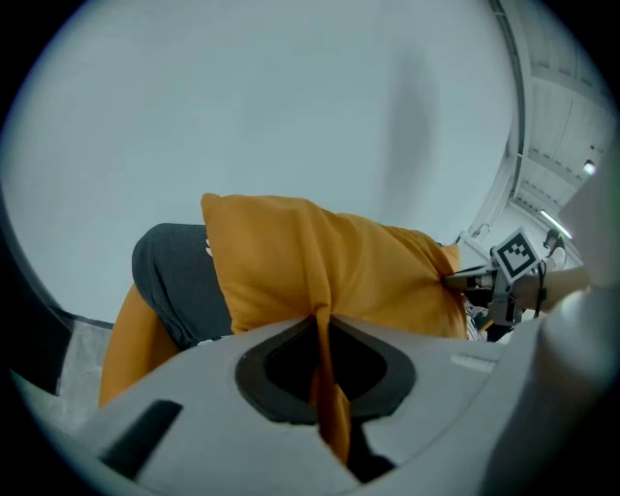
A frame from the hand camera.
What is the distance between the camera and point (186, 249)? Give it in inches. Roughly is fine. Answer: Around 10 inches.
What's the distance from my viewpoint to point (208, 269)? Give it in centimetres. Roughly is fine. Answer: Around 27 centimetres.
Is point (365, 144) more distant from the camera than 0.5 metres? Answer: No.
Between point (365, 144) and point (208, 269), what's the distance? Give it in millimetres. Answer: Around 472 millimetres.
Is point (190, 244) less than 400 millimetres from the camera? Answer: Yes.
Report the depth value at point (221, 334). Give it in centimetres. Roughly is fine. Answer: Around 34 centimetres.
